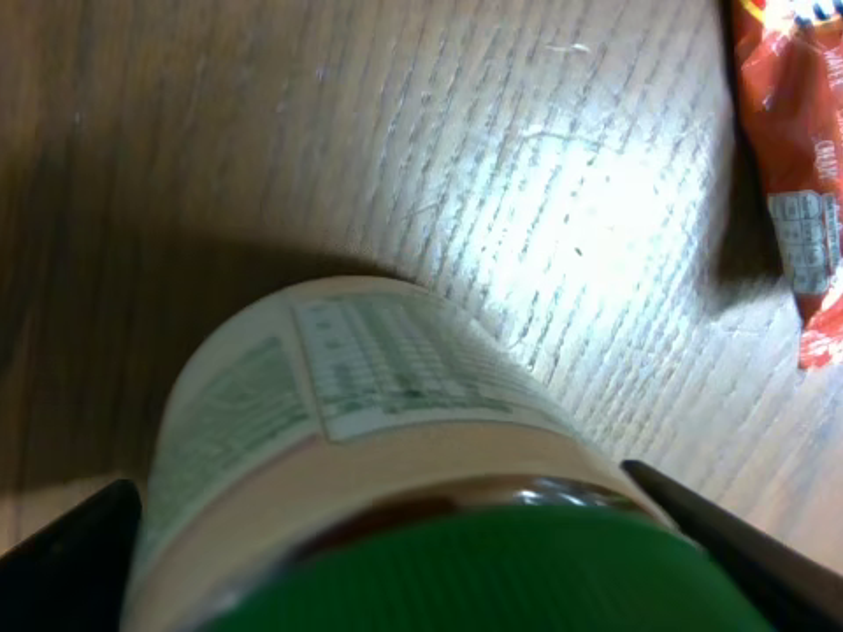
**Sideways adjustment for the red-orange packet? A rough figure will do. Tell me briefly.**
Estimate: 3 in to the right.

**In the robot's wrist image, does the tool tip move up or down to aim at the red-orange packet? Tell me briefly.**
Go up.

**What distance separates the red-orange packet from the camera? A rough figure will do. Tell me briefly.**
Its depth is about 4 in.

